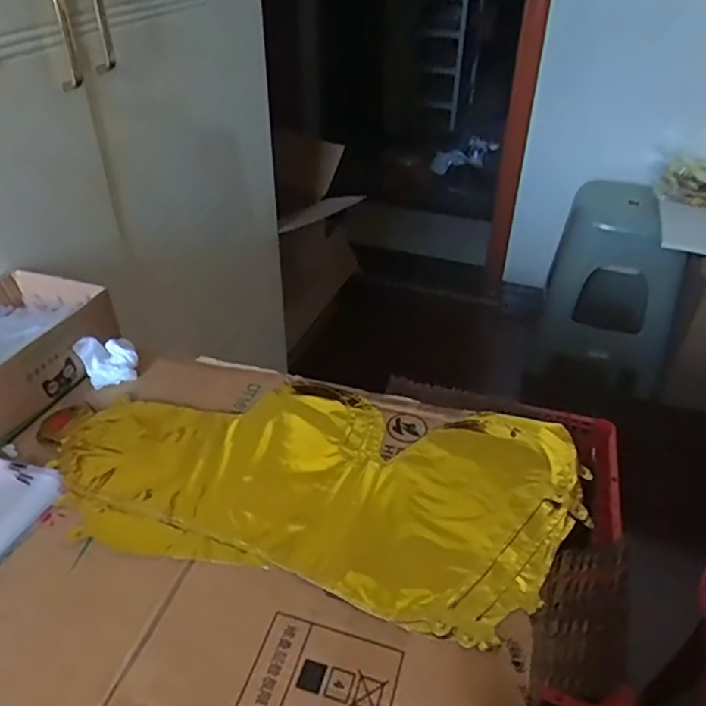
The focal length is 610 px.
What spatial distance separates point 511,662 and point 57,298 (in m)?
0.563

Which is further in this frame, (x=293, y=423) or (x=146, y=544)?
(x=293, y=423)

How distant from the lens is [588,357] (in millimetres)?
2080

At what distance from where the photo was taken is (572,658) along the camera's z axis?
663 mm

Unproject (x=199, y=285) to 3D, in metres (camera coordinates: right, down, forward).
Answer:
(-0.384, -0.168, 1.521)

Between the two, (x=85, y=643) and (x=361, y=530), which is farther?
(x=361, y=530)

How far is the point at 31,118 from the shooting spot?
69.4cm

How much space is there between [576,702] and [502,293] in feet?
6.568

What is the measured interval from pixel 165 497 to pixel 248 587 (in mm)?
113

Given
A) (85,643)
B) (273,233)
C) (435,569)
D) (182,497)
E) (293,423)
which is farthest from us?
(273,233)

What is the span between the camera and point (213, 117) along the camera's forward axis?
4.182ft

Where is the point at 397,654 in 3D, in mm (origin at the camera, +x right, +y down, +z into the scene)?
(29, 197, 396)

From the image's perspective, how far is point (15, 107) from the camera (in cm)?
68.1

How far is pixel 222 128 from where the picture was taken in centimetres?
129.4

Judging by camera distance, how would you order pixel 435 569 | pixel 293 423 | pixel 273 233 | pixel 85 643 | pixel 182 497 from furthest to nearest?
pixel 273 233 > pixel 293 423 > pixel 182 497 > pixel 435 569 > pixel 85 643

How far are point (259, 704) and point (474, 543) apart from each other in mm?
194

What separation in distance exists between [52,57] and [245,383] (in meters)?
0.421

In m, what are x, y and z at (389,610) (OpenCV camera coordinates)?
(0.025, 0.178, 0.420)

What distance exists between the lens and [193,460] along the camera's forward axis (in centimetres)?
53.0

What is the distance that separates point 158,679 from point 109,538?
0.122 m

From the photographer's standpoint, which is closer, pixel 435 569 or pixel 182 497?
pixel 435 569

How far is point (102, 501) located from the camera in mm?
495

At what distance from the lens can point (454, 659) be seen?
0.395m
